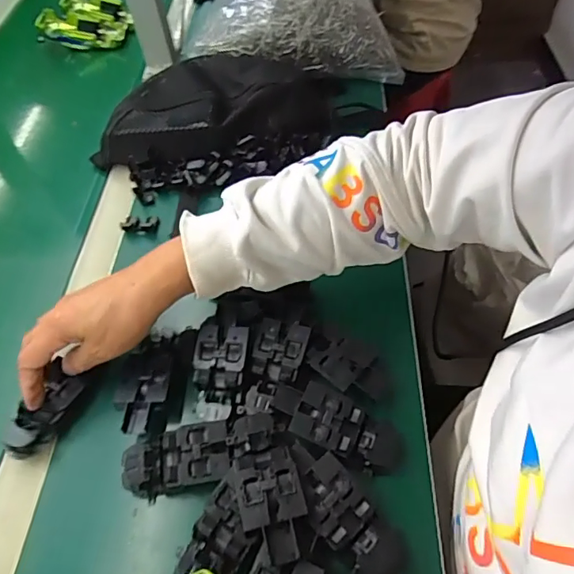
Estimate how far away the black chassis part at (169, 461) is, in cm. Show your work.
Edge pixels: (121, 477), (229, 446)
True size ≈ 8.5 cm
Size in pixels = sqrt((229 - 121)^2 + (477 - 446)^2) = 112 px
Focal length ≈ 490 px
Distance from the camera = focal length * true size / size in pixels = 490 * 8.5 / 112 = 37.2 cm
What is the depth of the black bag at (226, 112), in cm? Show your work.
Edge pixels: (101, 137), (332, 87)
True size ≈ 29.4 cm
Size in pixels = sqrt((332 - 101)^2 + (137 - 87)^2) = 236 px
Distance from the camera = focal length * true size / size in pixels = 490 * 29.4 / 236 = 61.0 cm
